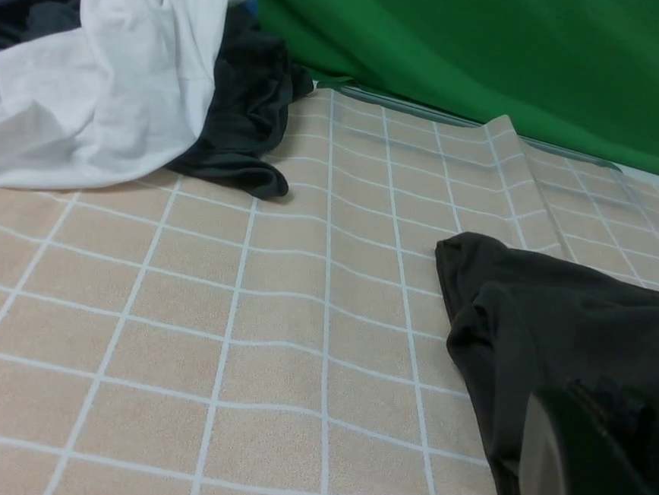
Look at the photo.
i need the depth for the point at 561,318
0.355 m
Camera distance of the shirt @ 629,341?
0.357 m
Work out how much farther the point at 340,83 lies from the camera than the point at 38,157 does.
0.270 m
Relative to the camera, is the point at 4,481 farther off than the point at 352,73? Reply YES or NO.
NO
Find out if the point at 52,464 is farther than 0.12 m from the camera
Reply YES or NO.
YES
Compute the depth of the point at 437,384 in camera coordinates.
0.337 m
